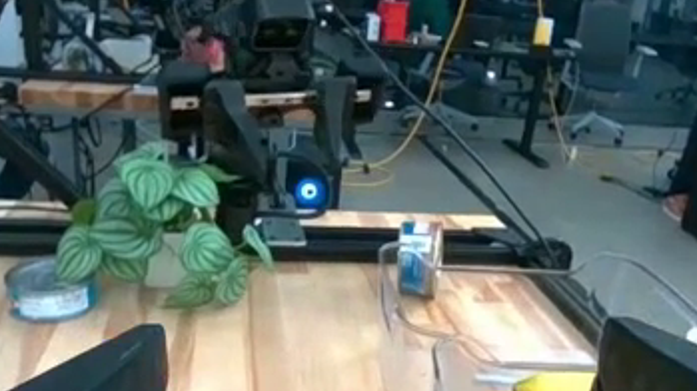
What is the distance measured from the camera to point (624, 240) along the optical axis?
131.07 inches

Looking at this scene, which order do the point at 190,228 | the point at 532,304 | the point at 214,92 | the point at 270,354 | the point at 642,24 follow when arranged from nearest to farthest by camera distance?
the point at 214,92 < the point at 270,354 < the point at 190,228 < the point at 532,304 < the point at 642,24

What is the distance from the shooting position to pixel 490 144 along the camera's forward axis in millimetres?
5099

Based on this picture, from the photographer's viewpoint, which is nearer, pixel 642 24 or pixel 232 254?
pixel 232 254

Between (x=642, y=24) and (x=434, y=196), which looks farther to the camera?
(x=642, y=24)

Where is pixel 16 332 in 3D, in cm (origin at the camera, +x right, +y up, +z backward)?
(-31.9, -13.1, -60.5)

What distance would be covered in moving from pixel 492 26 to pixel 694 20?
5.136 feet

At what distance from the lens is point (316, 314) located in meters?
0.696

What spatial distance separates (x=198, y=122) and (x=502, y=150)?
4664 mm

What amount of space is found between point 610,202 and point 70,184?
3743 mm

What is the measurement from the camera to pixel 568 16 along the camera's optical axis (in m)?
4.898

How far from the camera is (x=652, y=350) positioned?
0.299ft

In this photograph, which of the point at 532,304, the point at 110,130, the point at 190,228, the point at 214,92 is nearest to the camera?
the point at 214,92

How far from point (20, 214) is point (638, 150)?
513.5cm

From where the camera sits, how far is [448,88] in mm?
5132

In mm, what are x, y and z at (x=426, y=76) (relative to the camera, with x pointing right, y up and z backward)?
(540, 820, -4624)

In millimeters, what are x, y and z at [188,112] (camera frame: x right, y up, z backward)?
(-127, 65, -520)

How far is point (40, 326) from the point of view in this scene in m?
0.621

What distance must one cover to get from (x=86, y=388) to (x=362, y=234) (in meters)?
0.815

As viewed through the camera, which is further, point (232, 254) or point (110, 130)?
point (110, 130)

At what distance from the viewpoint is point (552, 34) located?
4657 mm

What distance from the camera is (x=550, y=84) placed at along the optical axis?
16.444 feet

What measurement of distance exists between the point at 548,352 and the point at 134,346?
2.070 feet
